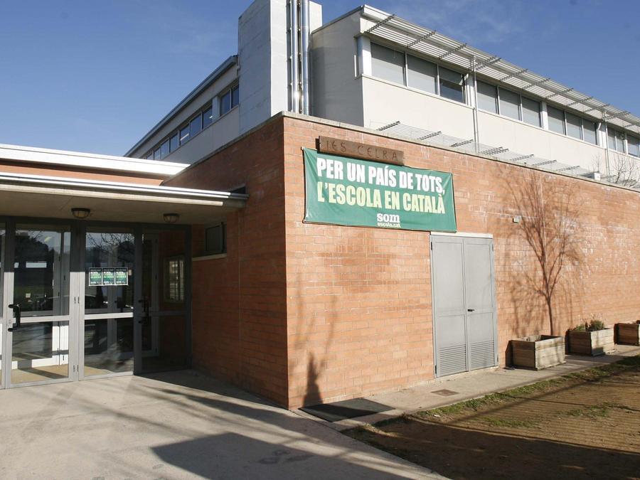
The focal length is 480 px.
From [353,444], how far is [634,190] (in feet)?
41.7

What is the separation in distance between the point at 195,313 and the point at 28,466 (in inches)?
185

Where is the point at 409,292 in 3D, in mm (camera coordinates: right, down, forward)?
(1443, 853, 7807)

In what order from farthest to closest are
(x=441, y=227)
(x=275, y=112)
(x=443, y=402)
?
1. (x=275, y=112)
2. (x=441, y=227)
3. (x=443, y=402)

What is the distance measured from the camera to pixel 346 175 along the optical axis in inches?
287

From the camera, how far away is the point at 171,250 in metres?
10.00

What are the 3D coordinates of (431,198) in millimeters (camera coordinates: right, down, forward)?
(1916, -724, 8315)

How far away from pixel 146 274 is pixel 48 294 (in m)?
1.70

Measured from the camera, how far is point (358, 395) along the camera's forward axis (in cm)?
699

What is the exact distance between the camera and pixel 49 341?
846 cm

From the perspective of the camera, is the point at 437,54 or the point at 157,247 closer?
the point at 157,247

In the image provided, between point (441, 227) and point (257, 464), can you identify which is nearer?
point (257, 464)

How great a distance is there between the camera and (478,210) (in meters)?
9.18

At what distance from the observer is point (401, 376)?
7.54m

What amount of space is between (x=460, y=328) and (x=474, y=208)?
7.50 feet

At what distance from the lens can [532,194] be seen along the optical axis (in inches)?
411

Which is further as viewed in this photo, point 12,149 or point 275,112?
point 275,112

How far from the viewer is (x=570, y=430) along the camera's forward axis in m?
5.66

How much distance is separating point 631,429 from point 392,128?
41.5 ft

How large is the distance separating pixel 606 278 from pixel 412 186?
24.2 feet

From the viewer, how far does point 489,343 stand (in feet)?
29.4

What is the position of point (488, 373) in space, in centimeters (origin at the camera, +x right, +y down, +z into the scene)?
(305, 242, 872)

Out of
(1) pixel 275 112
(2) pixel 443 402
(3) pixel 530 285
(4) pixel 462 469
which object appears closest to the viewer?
(4) pixel 462 469
